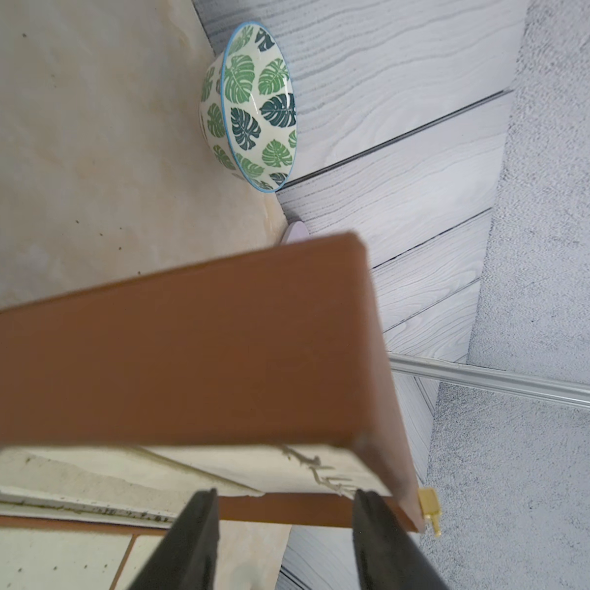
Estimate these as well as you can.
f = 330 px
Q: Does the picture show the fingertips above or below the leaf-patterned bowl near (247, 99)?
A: The fingertips appear below the leaf-patterned bowl near (247, 99) in the picture.
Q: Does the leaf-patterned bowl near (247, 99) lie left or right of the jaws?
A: I'd say left.
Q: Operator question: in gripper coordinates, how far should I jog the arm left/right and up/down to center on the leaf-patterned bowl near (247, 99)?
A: You'd move 1.0 in left and 4.5 in up.
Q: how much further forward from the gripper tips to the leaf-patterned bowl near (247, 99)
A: The leaf-patterned bowl near (247, 99) is 10.9 in ahead.
